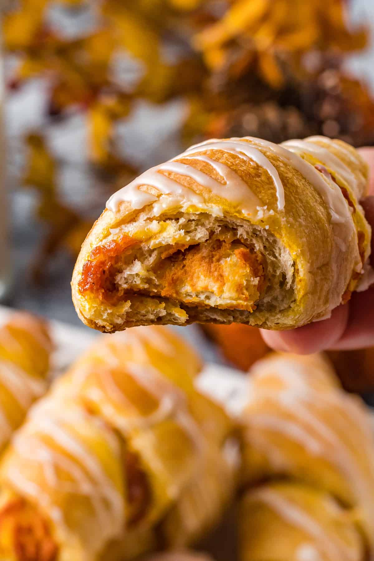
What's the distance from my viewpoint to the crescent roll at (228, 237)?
20.5 centimetres.
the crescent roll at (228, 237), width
4.3 centimetres.
